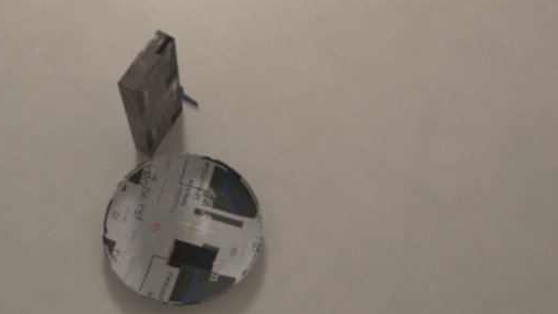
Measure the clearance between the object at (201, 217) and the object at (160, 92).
1 cm.
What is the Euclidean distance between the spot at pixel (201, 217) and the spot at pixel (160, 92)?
16 cm.
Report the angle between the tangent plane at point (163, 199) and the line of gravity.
90°.
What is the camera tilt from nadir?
24°.
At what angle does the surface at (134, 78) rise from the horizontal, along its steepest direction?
0°.
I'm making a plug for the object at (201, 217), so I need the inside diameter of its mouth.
18 cm.
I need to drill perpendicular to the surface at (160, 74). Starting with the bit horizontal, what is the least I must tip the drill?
0°.
